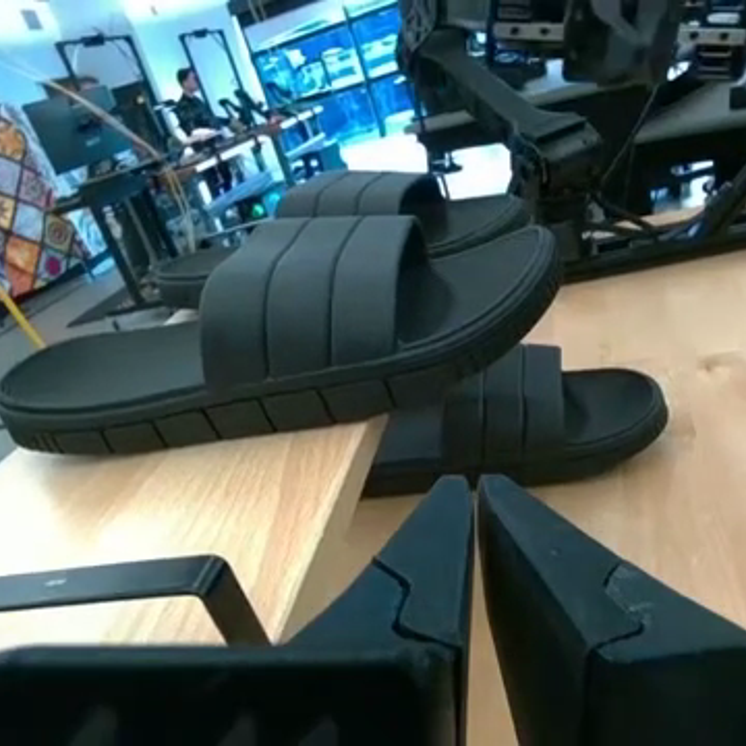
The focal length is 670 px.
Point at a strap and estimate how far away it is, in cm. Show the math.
Pixel: (299, 301)
Edges: (201, 311), (398, 281)
Apparent size = sqrt((398 - 201)^2 + (311 - 281)^2) = 199 px
Actual size: about 7.6 cm
Distance = focal length * actual size / apparent size = 670 * 7.6 / 199 = 25.6 cm
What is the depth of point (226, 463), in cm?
25.5
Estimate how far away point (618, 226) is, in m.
0.728
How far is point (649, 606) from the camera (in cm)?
6.4
